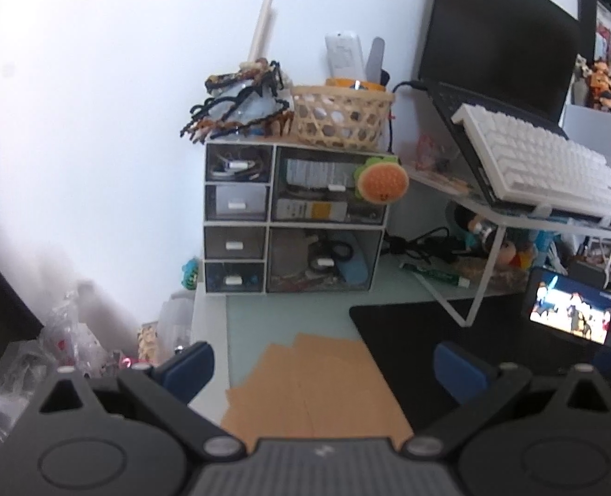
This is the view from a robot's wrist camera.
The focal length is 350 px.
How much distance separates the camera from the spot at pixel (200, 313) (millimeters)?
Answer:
It's 378 mm away.
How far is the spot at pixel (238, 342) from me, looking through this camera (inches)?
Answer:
Estimated at 13 in.
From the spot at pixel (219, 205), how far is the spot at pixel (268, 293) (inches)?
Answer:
It's about 5 in.
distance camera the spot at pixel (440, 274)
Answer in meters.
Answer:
0.51 m from the camera.
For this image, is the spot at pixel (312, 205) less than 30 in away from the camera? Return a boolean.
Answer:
true
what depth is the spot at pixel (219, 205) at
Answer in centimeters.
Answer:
It's roughly 38 cm from the lens.
